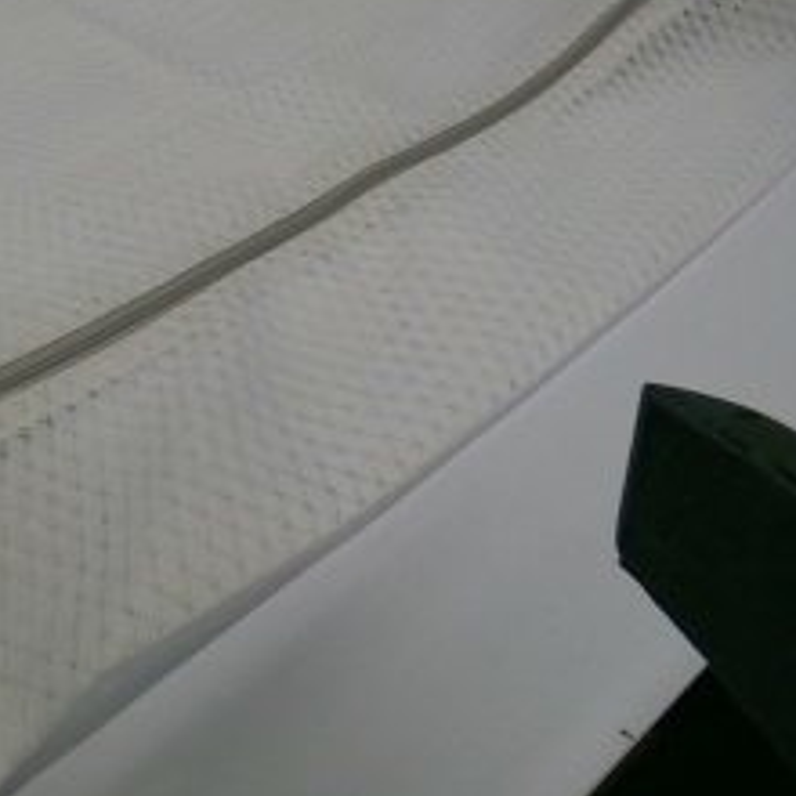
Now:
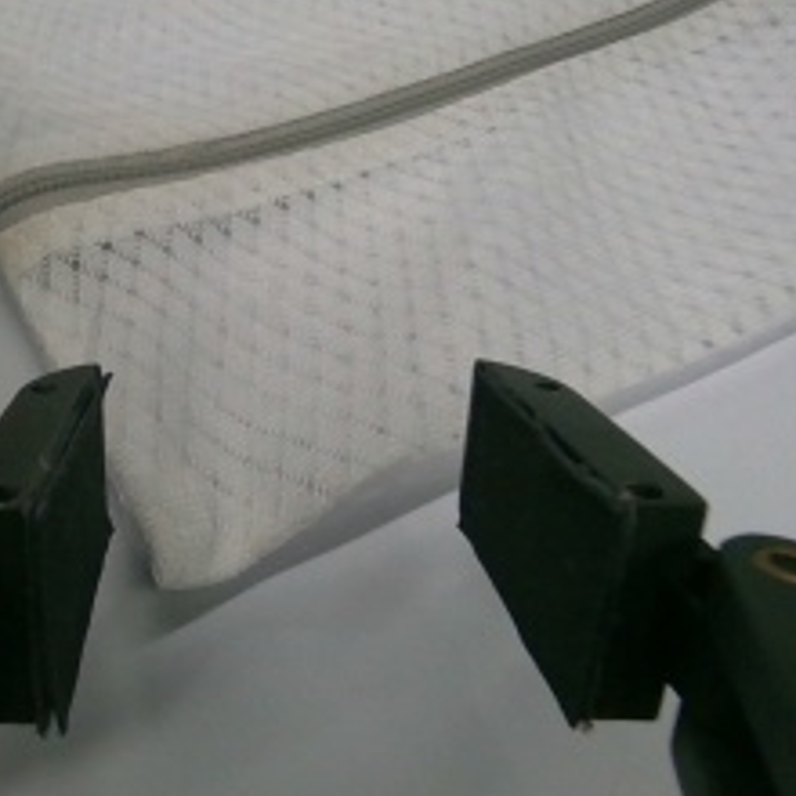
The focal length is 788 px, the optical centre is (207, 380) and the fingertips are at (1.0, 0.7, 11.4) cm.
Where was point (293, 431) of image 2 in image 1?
[40, 643]
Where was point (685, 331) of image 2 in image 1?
[342, 493]
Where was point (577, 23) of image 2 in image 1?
[259, 227]
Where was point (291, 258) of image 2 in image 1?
[34, 483]
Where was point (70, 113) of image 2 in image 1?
out of view
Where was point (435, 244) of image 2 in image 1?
[152, 449]
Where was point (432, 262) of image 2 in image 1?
[148, 467]
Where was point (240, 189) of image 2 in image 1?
out of view
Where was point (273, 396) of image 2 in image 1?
[23, 613]
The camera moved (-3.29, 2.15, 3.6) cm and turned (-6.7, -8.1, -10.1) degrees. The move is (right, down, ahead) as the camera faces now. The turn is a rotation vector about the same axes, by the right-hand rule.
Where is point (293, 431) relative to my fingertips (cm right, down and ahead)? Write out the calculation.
In image 1: (40, 643)
Lens distortion: small
With the camera's turn undone = (40, 643) rotated by (6.7, 8.1, 10.1) degrees = (123, 518)
Shift in x = 123 - 293 = -170 px
Pixels from centre = 123 - 207 = -84 px
Depth = (focal length · move right - pixels from centre · move ahead) / shift = (788 · (-3.29) - (-84) · 3.6) / (-170) = (-2592.52 - (-302.4)) / (-170) = -2290.12 / (-170) = 13.5 cm
Right of the camera = (x - centre x) · depth / focal length = (293 - 207) · 13.5 / 788 = 1.5 cm
Down from the camera = (y - centre y) · depth / focal length = (431 - 380) · 13.5 / 788 = 0.9 cm
Offset = (right, down, depth) - fingertips = (1.5, 0.9, 13.5) - (1.0, 0.7, 11.4) = (0.5, 0.2, 2.1) cm
Would closing now pinch that exact spot? no
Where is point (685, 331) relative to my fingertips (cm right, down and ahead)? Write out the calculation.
In image 1: (342, 493)
Lens distortion: small
With the camera's turn undone = (342, 493) rotated by (6.7, 8.1, 10.1) degrees = (443, 435)
Shift in x = 443 - 685 = -242 px
Pixels from centre = 443 - 207 = 236 px
Depth = (focal length · move right - pixels from centre · move ahead) / shift = (788 · (-3.29) - 236 · 3.6) / (-242) = (-2592.52 - 849.6) / (-242) = -3442.12 / (-242) = 14.2 cm
Right of the camera = (x - centre x) · depth / focal length = (685 - 207) · 14.2 / 788 = 8.6 cm
Down from the camera = (y - centre y) · depth / focal length = (331 - 380) · 14.2 / 788 = -0.9 cm
Offset = (right, down, depth) - fingertips = (8.6, -0.9, 14.2) - (1.0, 0.7, 11.4) = (7.6, -1.6, 2.8) cm
Would closing now pinch that exact spot? no
